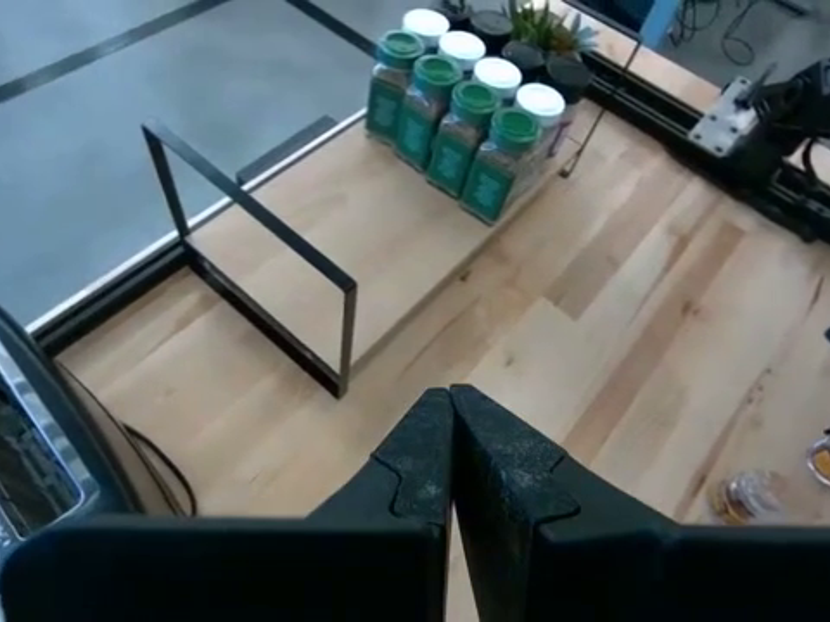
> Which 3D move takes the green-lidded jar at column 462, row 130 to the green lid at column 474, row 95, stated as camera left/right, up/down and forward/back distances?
0.4 inches to the right, 1.1 inches up, 0.3 inches back
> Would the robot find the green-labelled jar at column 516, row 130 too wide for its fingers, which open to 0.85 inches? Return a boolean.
true
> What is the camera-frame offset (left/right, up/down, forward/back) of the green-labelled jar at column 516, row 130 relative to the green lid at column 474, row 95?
1.3 inches to the right, 1.4 inches down, 0.6 inches back
